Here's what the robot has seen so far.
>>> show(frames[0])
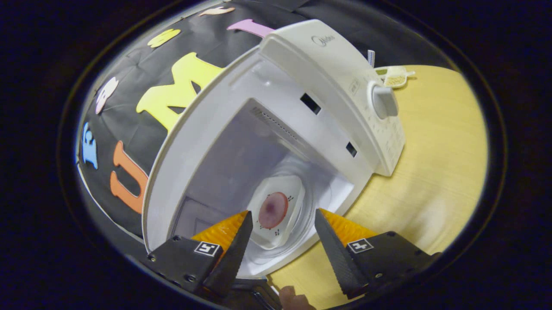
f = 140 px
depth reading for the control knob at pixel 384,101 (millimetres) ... 102
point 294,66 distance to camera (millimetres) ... 85
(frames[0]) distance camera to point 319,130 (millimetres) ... 125
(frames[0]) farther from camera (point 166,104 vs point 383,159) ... point 166,104
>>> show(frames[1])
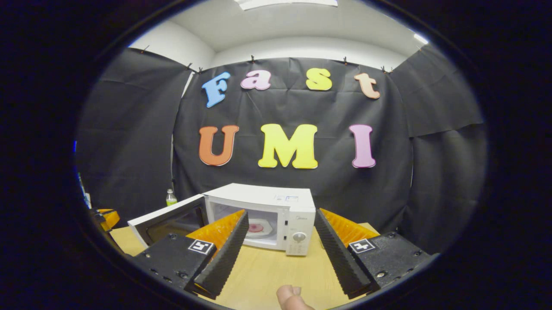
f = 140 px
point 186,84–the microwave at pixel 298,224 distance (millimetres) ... 1397
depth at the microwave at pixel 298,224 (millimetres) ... 383
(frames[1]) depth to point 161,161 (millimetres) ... 755
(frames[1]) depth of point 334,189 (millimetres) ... 759
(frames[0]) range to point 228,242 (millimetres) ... 77
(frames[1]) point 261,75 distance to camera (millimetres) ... 873
